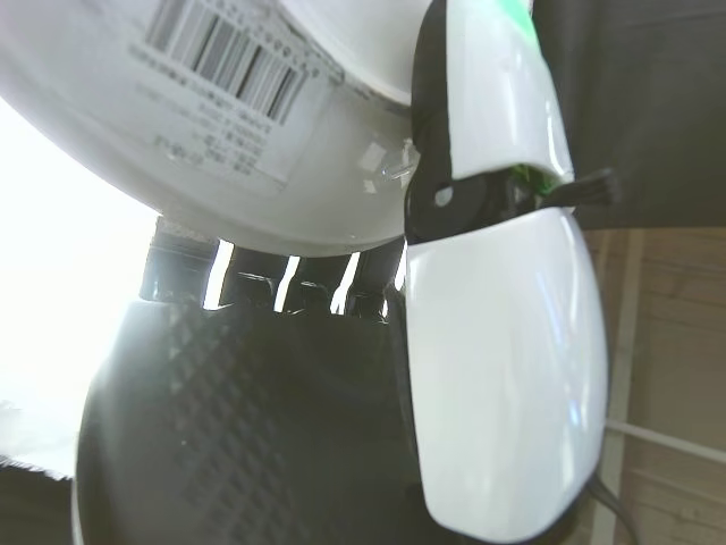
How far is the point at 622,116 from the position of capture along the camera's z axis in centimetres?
64.7

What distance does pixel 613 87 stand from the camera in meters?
0.627

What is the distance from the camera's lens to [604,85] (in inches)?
24.87

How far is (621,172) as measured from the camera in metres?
0.698

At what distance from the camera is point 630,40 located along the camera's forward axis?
0.586 metres

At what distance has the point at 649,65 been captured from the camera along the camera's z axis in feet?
1.936

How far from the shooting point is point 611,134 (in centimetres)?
67.6
